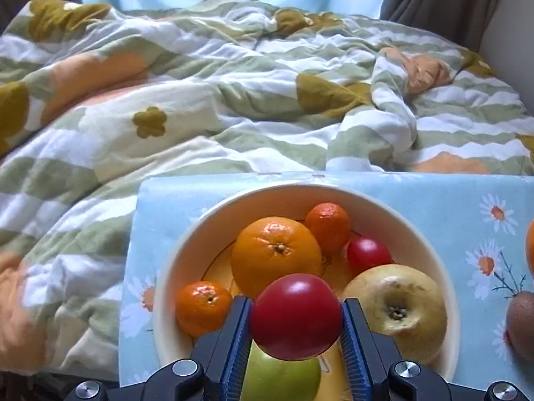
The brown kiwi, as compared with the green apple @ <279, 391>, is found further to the right in the image.
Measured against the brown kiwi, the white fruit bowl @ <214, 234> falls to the left in the image.
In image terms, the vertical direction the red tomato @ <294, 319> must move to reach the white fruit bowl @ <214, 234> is up.
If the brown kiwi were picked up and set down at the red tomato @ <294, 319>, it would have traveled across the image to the left.
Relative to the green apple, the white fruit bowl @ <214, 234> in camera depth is farther.
